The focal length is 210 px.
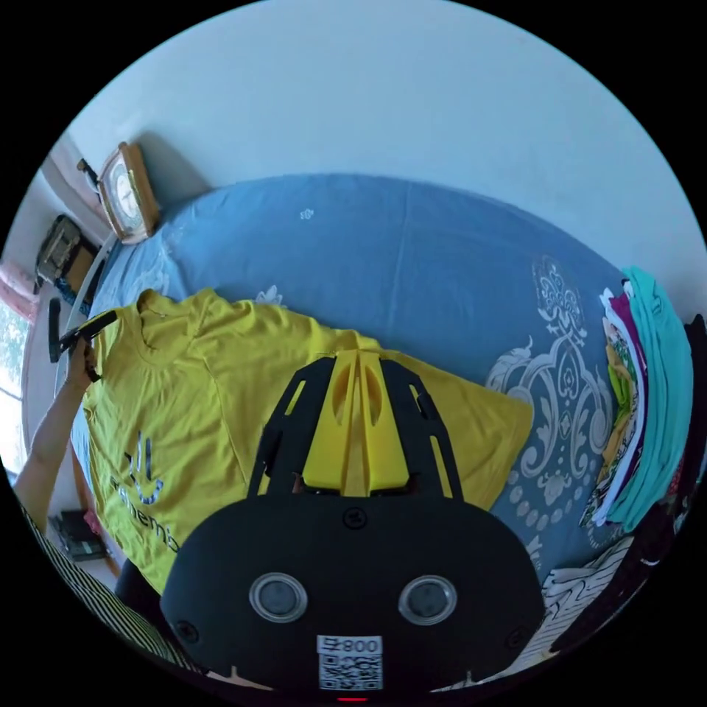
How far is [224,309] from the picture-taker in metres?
0.331

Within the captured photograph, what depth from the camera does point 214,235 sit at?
1.368ft

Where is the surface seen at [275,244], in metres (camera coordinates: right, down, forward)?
(-0.172, -0.238, 0.376)

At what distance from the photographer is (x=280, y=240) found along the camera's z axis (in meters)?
0.378

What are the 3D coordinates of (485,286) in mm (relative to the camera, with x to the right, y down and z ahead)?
(229, -127, 311)

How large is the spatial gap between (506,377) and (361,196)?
0.477m

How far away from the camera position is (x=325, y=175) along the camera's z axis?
42.9cm

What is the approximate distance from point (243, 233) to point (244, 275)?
145mm

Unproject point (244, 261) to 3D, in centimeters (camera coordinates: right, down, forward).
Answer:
(-24.2, -20.8, 37.6)

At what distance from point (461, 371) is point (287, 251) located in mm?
386

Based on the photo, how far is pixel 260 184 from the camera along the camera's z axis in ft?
1.493

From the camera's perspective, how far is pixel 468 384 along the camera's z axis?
0.872ft

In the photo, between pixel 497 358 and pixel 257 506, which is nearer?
pixel 257 506

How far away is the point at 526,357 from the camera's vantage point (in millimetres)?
275

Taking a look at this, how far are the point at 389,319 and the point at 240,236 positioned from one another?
1.363ft

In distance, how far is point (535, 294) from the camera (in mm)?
299

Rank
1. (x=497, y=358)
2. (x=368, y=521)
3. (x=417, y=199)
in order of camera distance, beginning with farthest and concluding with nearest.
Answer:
(x=417, y=199)
(x=497, y=358)
(x=368, y=521)

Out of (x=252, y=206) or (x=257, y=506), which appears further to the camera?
(x=252, y=206)

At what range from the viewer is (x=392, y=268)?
334 millimetres

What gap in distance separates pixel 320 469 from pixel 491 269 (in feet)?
1.381

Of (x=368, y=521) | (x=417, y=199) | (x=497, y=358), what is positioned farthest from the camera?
(x=417, y=199)

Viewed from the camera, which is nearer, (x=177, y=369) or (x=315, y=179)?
(x=177, y=369)

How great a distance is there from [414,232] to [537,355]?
1.057 feet
